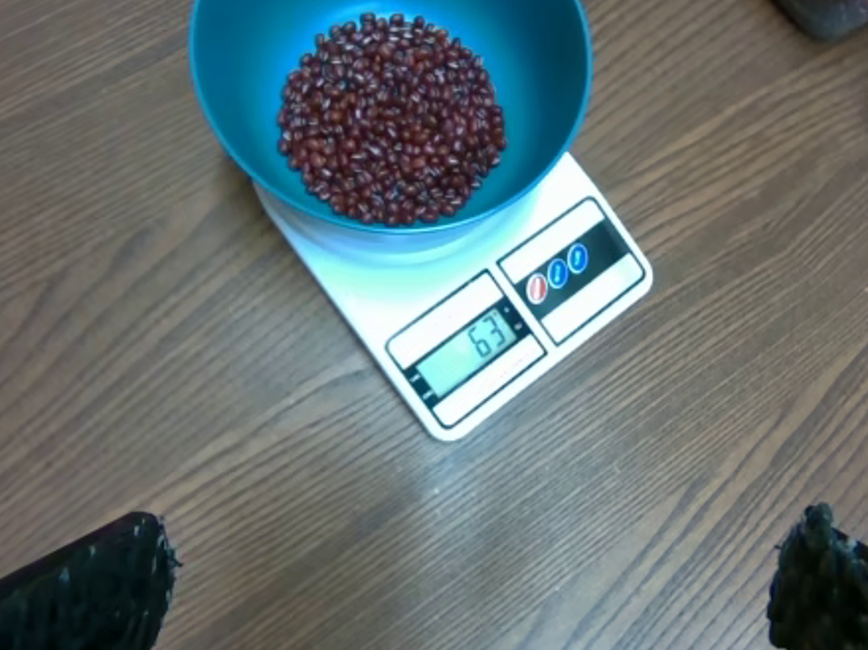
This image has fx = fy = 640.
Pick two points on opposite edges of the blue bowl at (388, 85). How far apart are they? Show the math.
Actual size ≈ 15.7 cm
Opposite edges: (200, 99), (588, 99)
Size in pixels = 588 - 200 = 388 px
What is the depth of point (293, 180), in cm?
30.4
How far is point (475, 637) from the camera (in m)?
0.320
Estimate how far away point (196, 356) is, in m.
0.327
